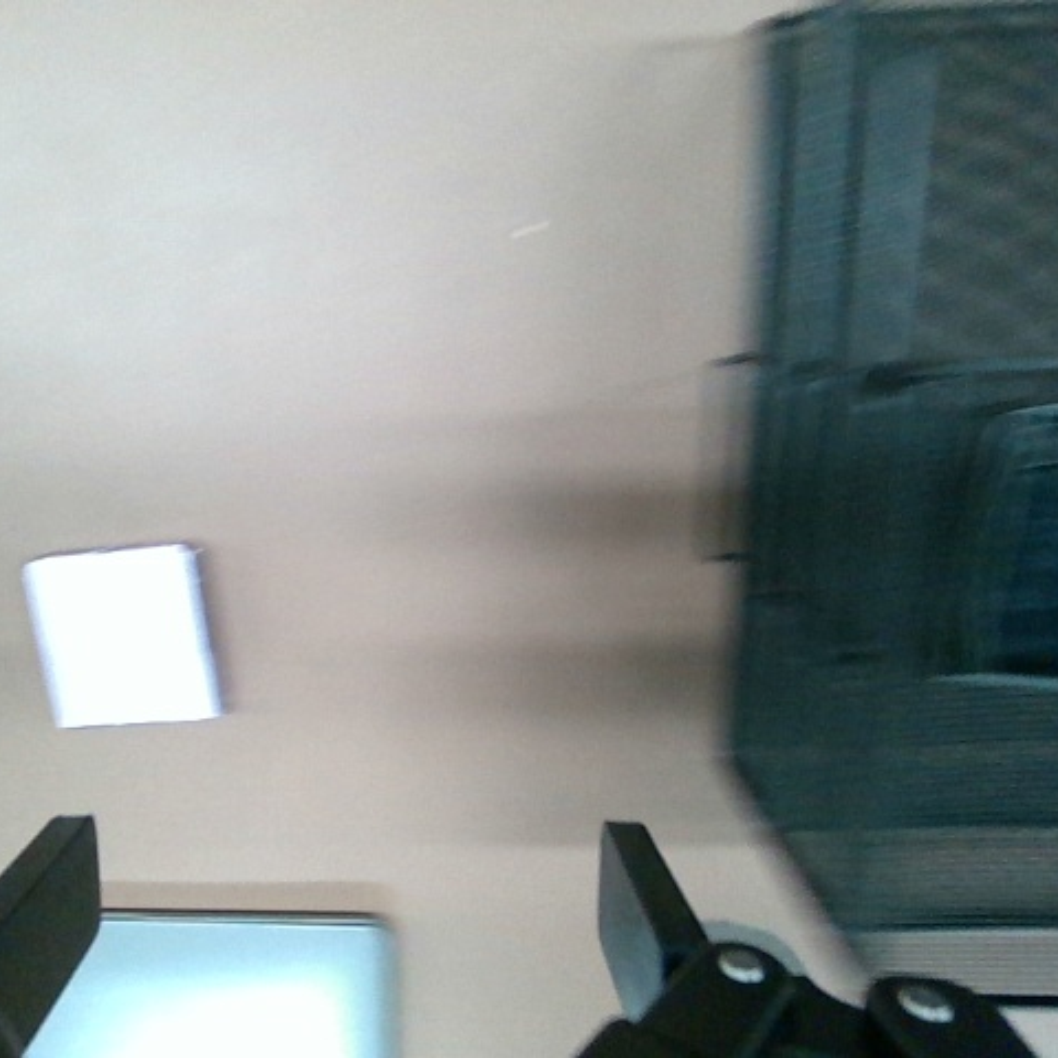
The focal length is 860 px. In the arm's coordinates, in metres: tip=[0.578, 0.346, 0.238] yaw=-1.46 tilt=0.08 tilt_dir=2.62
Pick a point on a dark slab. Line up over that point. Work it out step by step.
Dark slab: pixel (1050, 554)
Where the gripper would land: (410, 566)
Gap right in the picture: about 0.198 m
Gap up in the picture: about 0.033 m
Picture right, in the arm's axes = (cos(yaw), sin(yaw)) = (cos(-1.46), sin(-1.46)) = (0.111, -0.994)
Picture up, in the arm's axes = (-sin(yaw), cos(yaw)) = (0.994, 0.111)
Move = gap right * picture right + gap up * picture up = 0.198 * (0.111, -0.994) + 0.033 * (0.994, 0.111) = (0.055, -0.193) m
Target = tip + move = (0.578, 0.346) + (0.055, -0.193) = (0.633, 0.153) m
Distance to move = sqrt(0.055^2 + (-0.193)^2) = 0.201 m
Already lined up (within 0.02 m)? 0.201 >= 0.02, so no
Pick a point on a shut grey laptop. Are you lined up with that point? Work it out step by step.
Shut grey laptop: pixel (102, 981)
Where the gripper would land: (410, 566)
Gap right in the picture: about -0.167 m
Gap up in the picture: about -0.225 m
Picture right, in the arm's axes = (cos(yaw), sin(yaw)) = (cos(-1.46), sin(-1.46)) = (0.111, -0.994)
Picture up, in the arm's axes = (-sin(yaw), cos(yaw)) = (0.994, 0.111)
Move = gap right * picture right + gap up * picture up = -0.167 * (0.111, -0.994) + (-0.225) * (0.994, 0.111) = (-0.242, 0.141) m
Target = tip + move = (0.578, 0.346) + (-0.242, 0.141) = (0.336, 0.487) m
Distance to move = sqrt((-0.242)^2 + 0.141^2) = 0.280 m
Lined up (within 0.02 m)? 0.280 >= 0.02, so no
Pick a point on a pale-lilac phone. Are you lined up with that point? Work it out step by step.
Pale-lilac phone: pixel (210, 992)
Where the gripper would land: (410, 566)
Gap right in the picture: about -0.109 m
Gap up in the picture: about -0.229 m
Picture right, in the arm's axes = (cos(yaw), sin(yaw)) = (cos(-1.46), sin(-1.46)) = (0.111, -0.994)
Picture up, in the arm's axes = (-sin(yaw), cos(yaw)) = (0.994, 0.111)
Move = gap right * picture right + gap up * picture up = -0.109 * (0.111, -0.994) + (-0.229) * (0.994, 0.111) = (-0.240, 0.083) m
Target = tip + move = (0.578, 0.346) + (-0.240, 0.083) = (0.338, 0.429) m
Distance to move = sqrt((-0.240)^2 + 0.083^2) = 0.254 m
Lined up (within 0.02 m)? 0.254 >= 0.02, so no
